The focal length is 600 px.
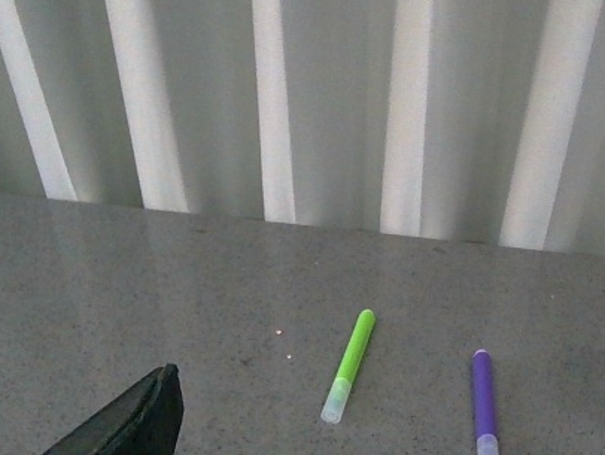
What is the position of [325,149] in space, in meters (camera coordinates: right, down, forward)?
(0.028, -0.088, 0.692)

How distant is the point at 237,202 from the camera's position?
2.561ft

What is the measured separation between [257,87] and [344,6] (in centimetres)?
13.1

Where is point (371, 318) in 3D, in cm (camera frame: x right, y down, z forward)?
(6.5, 8.5, 54.8)

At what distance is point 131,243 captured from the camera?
27.45 inches

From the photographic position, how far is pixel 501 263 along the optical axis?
65.2 cm

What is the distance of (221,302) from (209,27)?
0.989ft

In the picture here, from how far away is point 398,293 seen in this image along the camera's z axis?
1.964 feet

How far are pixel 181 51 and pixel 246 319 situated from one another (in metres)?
0.309

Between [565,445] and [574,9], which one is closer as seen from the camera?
[565,445]

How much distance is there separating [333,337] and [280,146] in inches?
9.51

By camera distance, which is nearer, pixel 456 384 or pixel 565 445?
pixel 565 445

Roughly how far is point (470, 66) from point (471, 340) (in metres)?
0.278

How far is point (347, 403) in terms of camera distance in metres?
0.464

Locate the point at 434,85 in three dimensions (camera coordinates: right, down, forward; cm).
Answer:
(13.3, -14.2, 59.8)

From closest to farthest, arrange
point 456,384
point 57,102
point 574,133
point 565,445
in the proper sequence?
point 565,445, point 456,384, point 574,133, point 57,102

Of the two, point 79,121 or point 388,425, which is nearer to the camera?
point 388,425

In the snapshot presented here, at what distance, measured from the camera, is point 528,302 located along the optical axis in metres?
0.583

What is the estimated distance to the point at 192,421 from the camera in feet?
1.483

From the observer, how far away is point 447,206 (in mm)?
684

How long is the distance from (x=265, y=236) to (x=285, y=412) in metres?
0.284

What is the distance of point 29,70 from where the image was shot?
697 millimetres

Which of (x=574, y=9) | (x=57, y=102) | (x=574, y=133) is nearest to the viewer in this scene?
(x=574, y=9)
